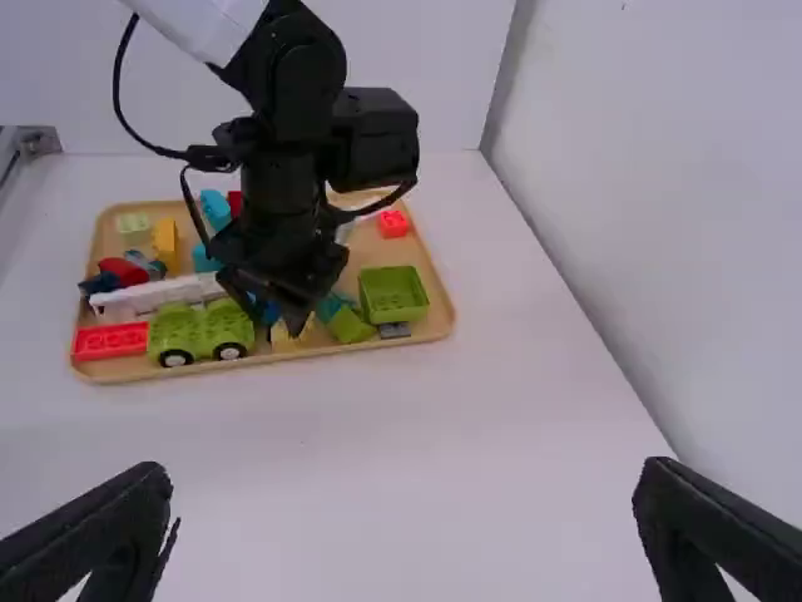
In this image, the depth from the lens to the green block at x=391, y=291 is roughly 52 centimetres.
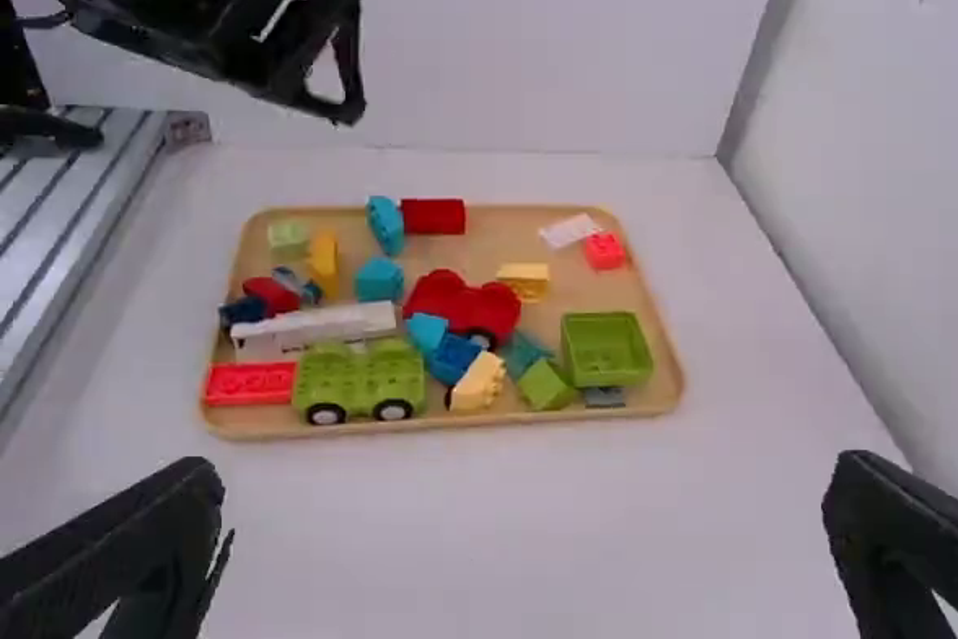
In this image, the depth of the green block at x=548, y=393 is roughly 49 centimetres.
